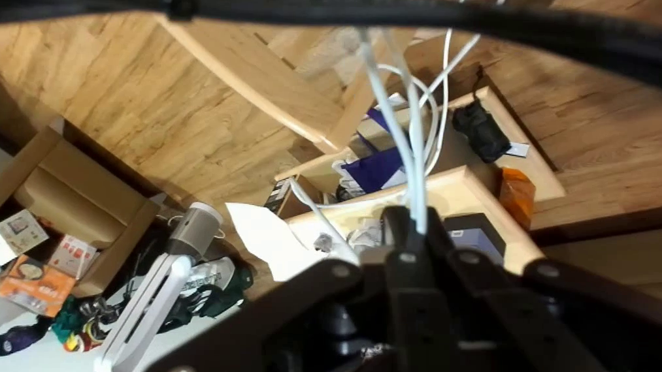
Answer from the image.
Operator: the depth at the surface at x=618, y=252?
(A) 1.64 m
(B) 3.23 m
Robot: (A) 1.64 m
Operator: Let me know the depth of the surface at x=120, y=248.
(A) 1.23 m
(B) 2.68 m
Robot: (B) 2.68 m
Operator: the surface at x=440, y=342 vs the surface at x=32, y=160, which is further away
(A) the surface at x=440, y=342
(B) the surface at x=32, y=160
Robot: (B) the surface at x=32, y=160
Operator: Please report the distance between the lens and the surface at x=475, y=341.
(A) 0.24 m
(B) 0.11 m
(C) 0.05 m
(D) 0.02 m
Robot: (B) 0.11 m
